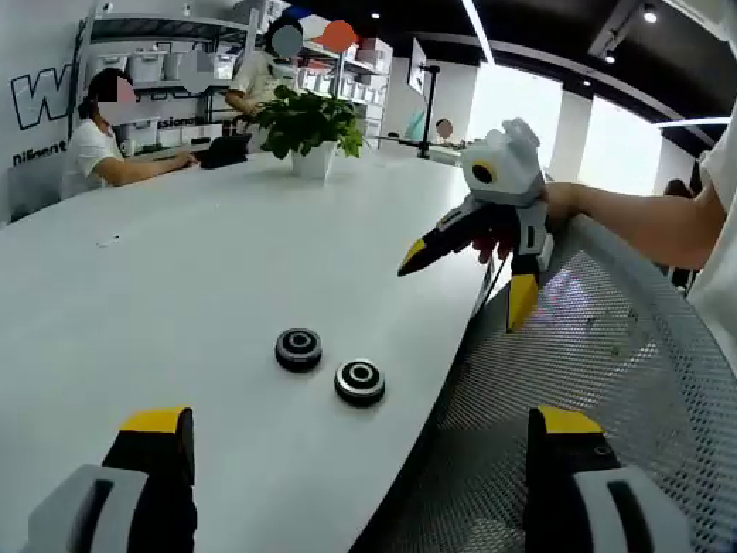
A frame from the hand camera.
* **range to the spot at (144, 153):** 1.649 meters
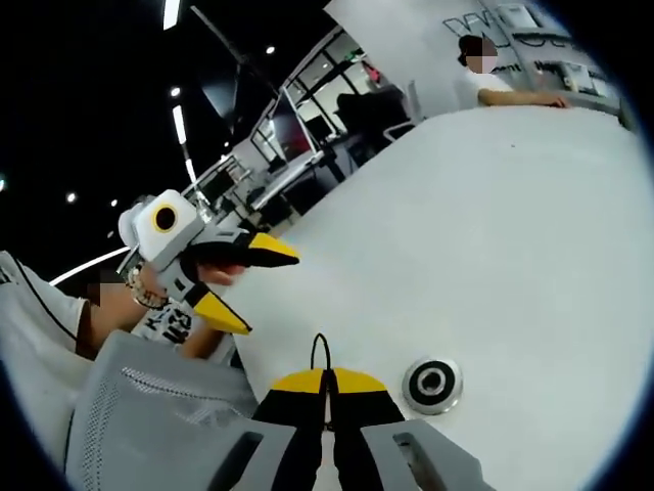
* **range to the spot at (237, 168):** 4.135 meters
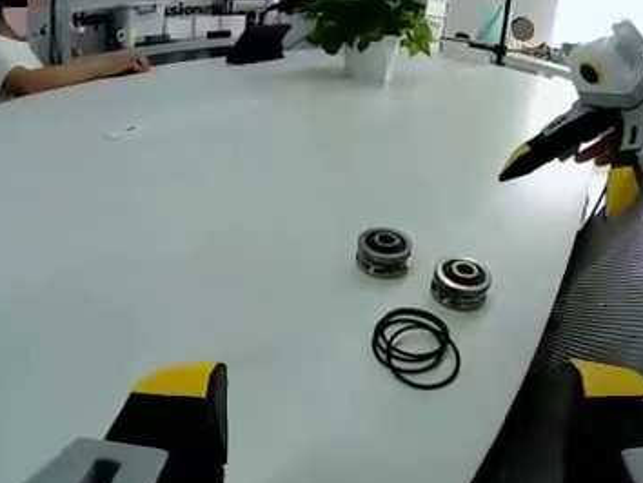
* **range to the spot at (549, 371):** 0.216 meters
